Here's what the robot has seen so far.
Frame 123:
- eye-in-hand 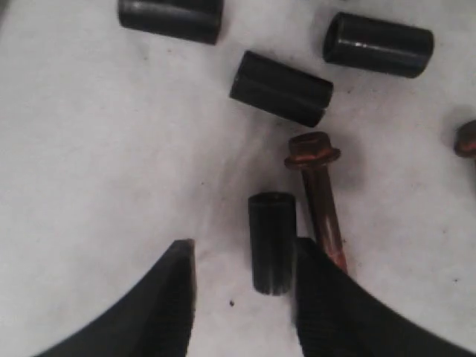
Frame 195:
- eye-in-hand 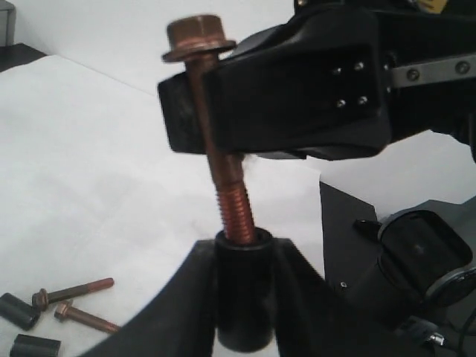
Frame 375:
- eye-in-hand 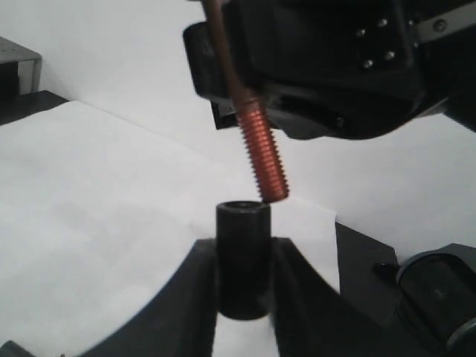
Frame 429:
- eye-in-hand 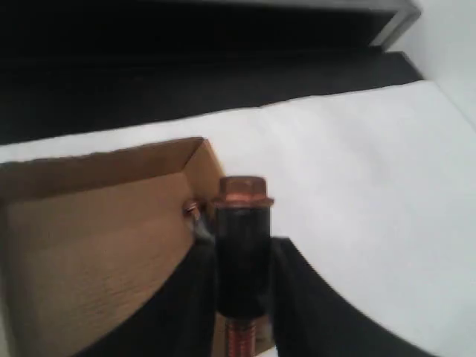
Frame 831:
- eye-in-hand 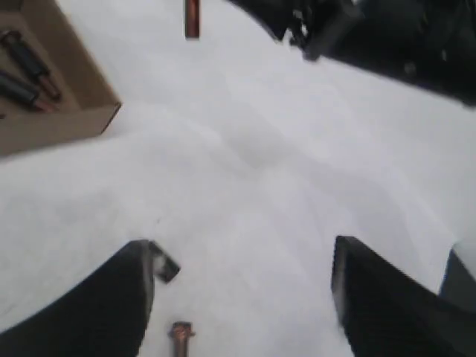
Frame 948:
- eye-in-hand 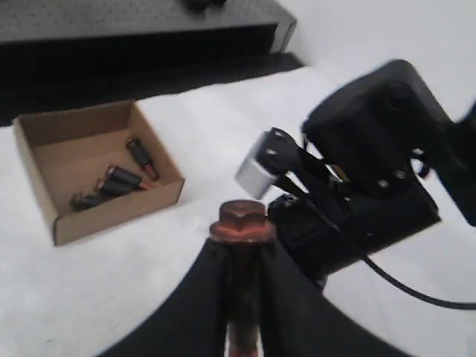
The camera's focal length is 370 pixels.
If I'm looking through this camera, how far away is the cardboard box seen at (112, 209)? About 432 mm
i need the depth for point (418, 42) About 610 mm
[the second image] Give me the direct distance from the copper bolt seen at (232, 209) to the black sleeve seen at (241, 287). About 21 mm
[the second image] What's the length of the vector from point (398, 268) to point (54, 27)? About 647 mm
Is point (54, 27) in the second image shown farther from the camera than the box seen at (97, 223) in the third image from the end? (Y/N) Y
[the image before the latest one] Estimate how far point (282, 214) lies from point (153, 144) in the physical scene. About 194 mm
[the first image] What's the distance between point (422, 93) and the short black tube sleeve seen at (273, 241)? About 80 mm
